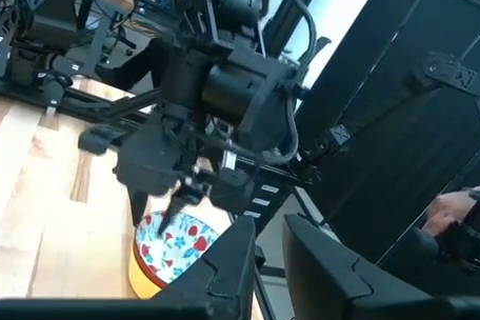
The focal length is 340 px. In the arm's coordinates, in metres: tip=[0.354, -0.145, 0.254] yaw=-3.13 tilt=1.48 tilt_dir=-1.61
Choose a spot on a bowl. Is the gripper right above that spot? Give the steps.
Bowl: pixel (166, 253)
Spot straight below the gripper: below the image
Offset right in the image ≈ 0.001 m
Offset up in the image ≈ 0.254 m
Image right, in the arm's axes = (cos(yaw), sin(yaw)) = (cos(-3.13), sin(-3.13)) = (-1.000, -0.012)
Image up, in the arm's axes = (-sin(yaw), cos(yaw)) = (0.012, -1.000)
Move = offset right · image right + offset up · image up = 0.001 · (-1.000, -0.012) + 0.254 · (0.012, -1.000) = (0.002, -0.254) m
Goal = tip + move = (0.354, -0.145) + (0.002, -0.254) = (0.356, -0.399) m
Distance to move = √(0.002² + (-0.254)²) = 0.254 m
Lined up (within 0.02 m)? 0.254 ≥ 0.02, so no
